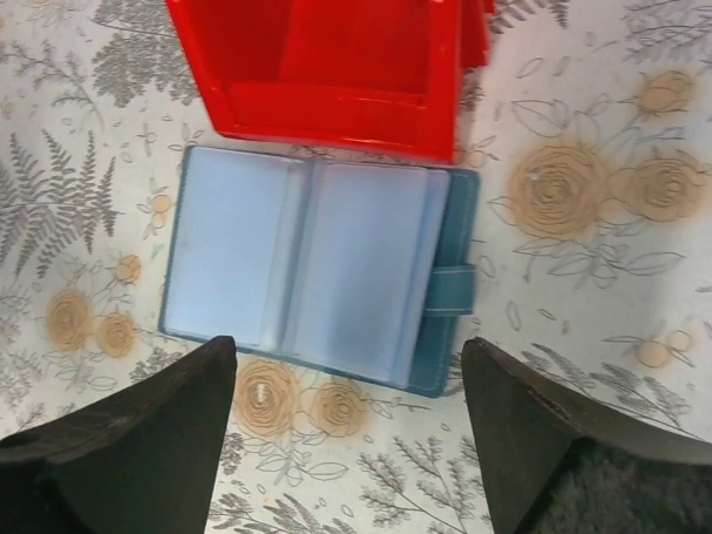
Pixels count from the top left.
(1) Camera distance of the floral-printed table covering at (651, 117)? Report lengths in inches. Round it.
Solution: 8 inches
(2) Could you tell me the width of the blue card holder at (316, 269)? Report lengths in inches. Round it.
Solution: 4 inches
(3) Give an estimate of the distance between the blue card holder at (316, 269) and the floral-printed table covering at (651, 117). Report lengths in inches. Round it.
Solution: 6 inches
